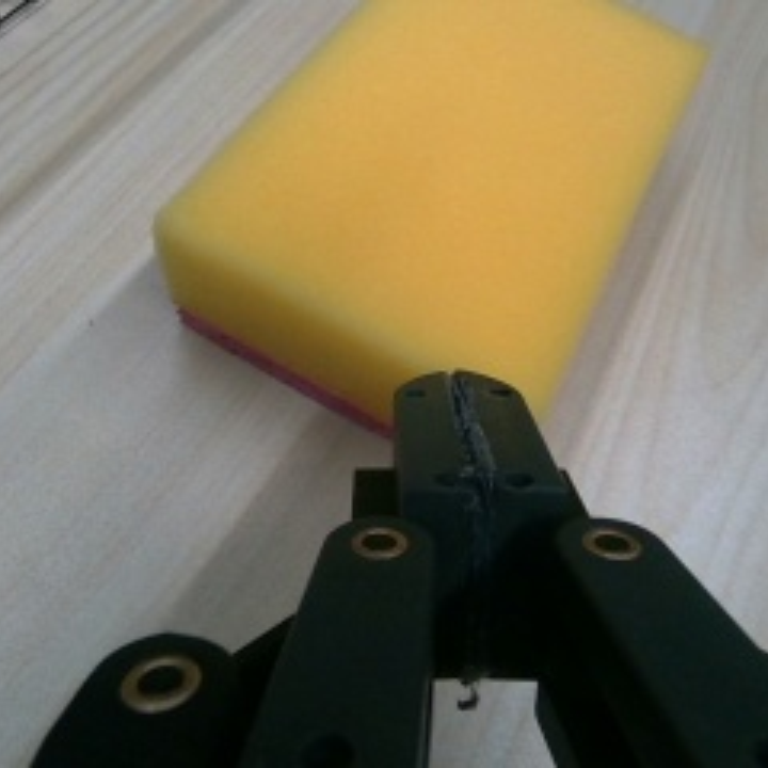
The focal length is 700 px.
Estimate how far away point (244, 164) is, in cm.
12.2
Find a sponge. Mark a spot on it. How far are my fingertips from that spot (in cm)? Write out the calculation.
Where the fingertips would meet: at (449, 430), depth ≈ 11.4 cm
Sponge: at (388, 238), depth ≈ 12.2 cm
Forward = object depth − fingertip depth = 12.2 − 11.4 = 0.8 cm
Right of the fingertips ≈ -1.0 cm
Down from the fingertips ≈ -3.3 cm
Total distance = √(forward² + right² + down²) = √(0.8² + (-1.0)² + (-3.3)²) = 3.5 cm
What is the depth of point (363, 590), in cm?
6.3
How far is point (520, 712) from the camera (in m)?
0.10
